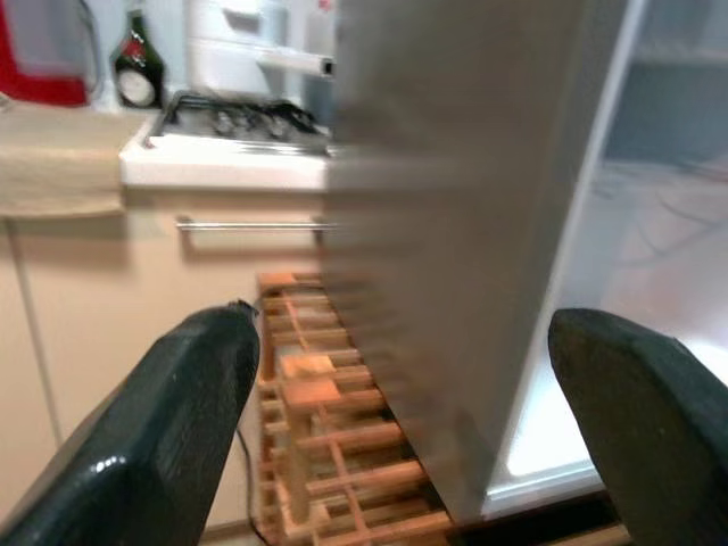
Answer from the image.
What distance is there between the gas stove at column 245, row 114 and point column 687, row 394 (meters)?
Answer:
0.795 meters
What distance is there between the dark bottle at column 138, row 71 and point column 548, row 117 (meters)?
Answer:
0.894 meters
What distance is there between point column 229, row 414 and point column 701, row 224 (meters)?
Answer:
0.579 meters
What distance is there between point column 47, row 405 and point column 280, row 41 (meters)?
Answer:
0.694 meters
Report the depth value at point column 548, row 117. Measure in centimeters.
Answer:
22.4 centimeters
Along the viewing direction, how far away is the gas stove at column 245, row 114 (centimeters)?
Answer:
76.3 centimeters
